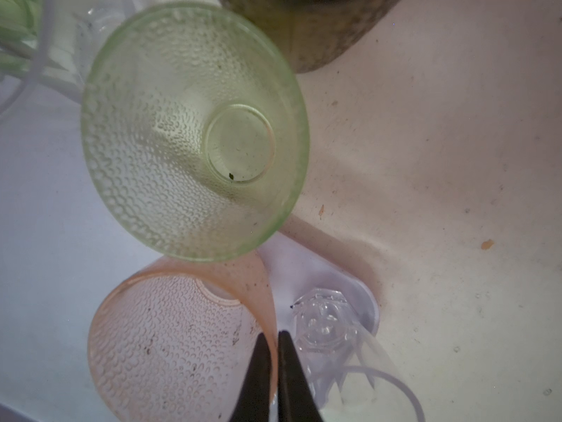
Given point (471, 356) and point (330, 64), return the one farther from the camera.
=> Point (471, 356).
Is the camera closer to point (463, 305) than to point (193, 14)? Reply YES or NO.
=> NO.
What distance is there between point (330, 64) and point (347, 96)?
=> 1.9 cm.
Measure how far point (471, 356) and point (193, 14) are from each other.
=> 25.6 cm.
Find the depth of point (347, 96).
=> 14.3 cm.
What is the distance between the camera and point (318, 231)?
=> 16.3 cm.
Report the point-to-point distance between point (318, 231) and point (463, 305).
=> 11.7 cm.
